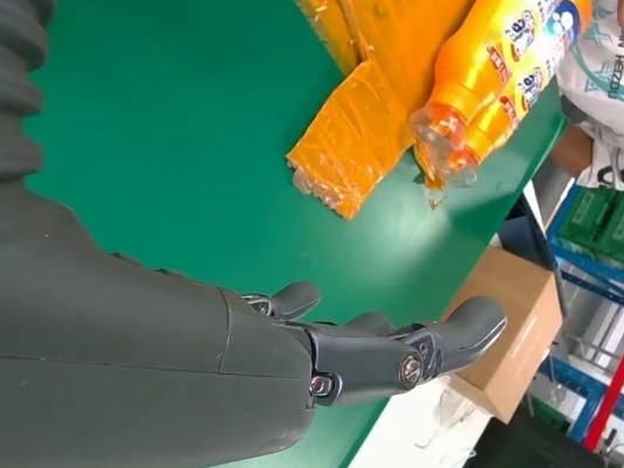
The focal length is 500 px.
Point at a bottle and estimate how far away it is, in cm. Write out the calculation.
Position in the image: (481, 56)
Opposite edges: (470, 12), (529, 48)
Apparent size = √((529 − 470)² + (48 − 12)²) = 69 px
Physical size ≈ 7.3 cm
Depth = focal length × physical size ÷ apparent size = 500 × 7.3 ÷ 69 = 52.9 cm
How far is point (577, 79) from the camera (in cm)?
77.6
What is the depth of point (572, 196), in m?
2.588
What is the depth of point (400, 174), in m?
0.568
